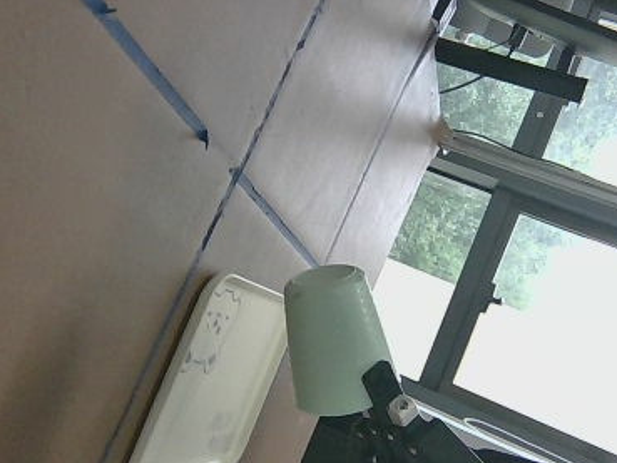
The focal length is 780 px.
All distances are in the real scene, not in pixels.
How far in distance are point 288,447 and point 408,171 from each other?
1.691 ft

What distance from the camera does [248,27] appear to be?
61.5 centimetres

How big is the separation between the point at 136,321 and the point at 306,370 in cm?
15.8

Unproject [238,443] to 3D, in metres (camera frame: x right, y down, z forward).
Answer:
(-0.088, 0.268, 0.983)

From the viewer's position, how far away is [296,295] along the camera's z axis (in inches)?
21.88

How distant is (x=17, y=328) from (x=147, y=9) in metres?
0.21

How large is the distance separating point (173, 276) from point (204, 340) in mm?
129

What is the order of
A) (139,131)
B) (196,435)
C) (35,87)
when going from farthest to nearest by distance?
(196,435), (139,131), (35,87)

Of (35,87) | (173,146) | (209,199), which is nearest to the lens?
(35,87)

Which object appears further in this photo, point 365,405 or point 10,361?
point 365,405

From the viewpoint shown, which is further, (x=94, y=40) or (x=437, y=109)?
(x=437, y=109)

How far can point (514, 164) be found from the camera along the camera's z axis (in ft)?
4.65

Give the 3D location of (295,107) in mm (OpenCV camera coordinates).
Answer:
(-13, -122, 766)

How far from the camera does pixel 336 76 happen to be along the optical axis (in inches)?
33.22

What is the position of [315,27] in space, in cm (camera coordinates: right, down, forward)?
(0.6, -19.4, 74.0)

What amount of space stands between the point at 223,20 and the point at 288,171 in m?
0.26

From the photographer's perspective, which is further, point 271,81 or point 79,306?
point 271,81

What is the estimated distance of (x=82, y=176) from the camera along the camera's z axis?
48.6cm

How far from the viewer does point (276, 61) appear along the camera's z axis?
0.69m

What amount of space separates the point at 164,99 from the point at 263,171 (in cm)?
22.3

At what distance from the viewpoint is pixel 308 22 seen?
71.9cm

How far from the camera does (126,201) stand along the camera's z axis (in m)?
0.54

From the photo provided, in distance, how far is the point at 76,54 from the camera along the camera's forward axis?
437 millimetres
